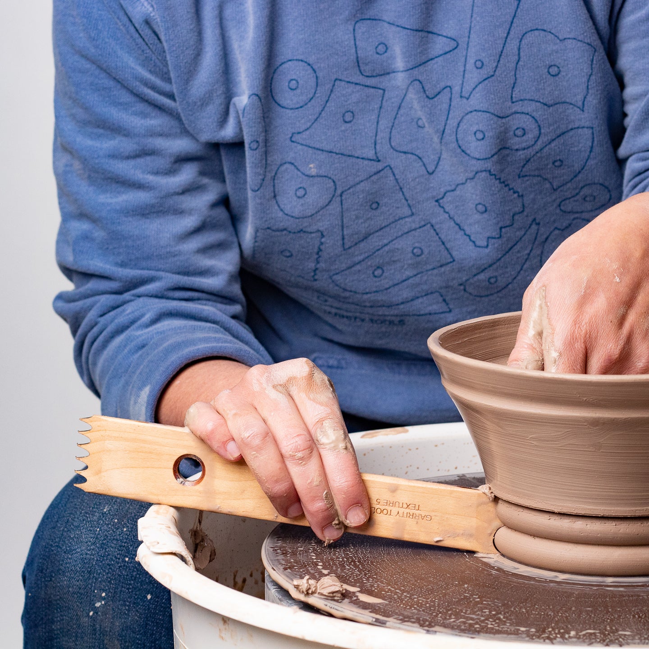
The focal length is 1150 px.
For this image, determine the depth of the wooden pottery rib tool. Report lengths in inches. Round it. Tell me briefly. 26 inches or so.
Okay, and how long is the wooden pottery rib tool? Report lengths in inches. Round it. Answer in a sentence. I'd say 9 inches.
